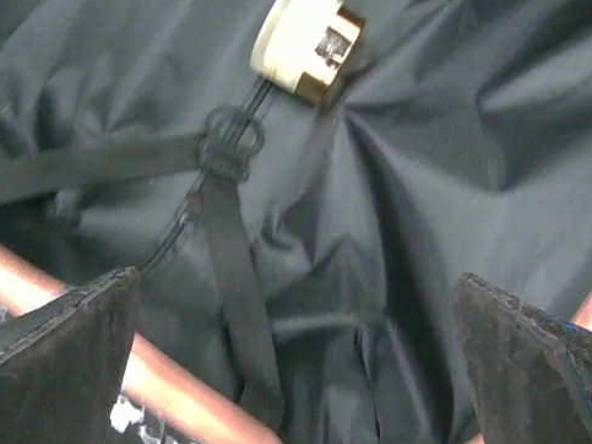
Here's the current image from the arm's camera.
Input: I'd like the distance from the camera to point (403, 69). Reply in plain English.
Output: About 29.2 cm from the camera.
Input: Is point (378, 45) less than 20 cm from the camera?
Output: No
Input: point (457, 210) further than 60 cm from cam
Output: No
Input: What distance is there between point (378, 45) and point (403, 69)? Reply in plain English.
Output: 3.2 cm or so.
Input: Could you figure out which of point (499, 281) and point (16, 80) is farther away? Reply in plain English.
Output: Point (16, 80) is deeper.
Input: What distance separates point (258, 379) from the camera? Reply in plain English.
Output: 26.7 cm.
